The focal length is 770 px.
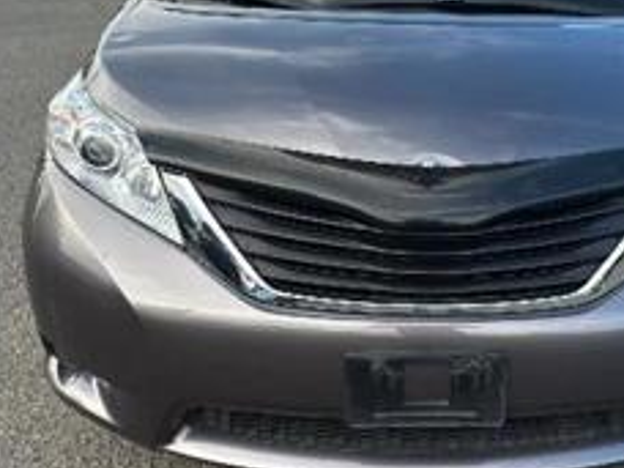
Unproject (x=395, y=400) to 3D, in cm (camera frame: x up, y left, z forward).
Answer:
(-32, -17, 152)

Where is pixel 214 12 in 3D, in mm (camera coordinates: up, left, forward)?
(603, 249, 2132)

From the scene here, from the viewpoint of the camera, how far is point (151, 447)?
172 centimetres

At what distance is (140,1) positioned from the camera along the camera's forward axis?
7.71ft

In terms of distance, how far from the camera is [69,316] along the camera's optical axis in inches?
68.7

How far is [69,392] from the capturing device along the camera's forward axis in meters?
1.84

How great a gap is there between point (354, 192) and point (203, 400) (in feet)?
1.69

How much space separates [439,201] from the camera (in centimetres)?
149

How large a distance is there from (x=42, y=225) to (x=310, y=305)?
647mm

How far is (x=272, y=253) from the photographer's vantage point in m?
1.59

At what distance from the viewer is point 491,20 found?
199 centimetres

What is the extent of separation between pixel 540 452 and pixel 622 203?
541mm

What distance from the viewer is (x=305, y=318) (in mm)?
1521

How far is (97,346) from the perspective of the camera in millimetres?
1708

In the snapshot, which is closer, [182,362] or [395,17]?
[182,362]

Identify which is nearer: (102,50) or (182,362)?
(182,362)

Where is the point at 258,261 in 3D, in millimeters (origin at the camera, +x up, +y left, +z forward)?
(-52, 95, 1590)

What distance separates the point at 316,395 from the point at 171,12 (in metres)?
1.19

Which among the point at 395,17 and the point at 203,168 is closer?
the point at 203,168

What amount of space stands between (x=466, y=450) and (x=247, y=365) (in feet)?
1.56

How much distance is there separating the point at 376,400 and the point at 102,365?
59cm
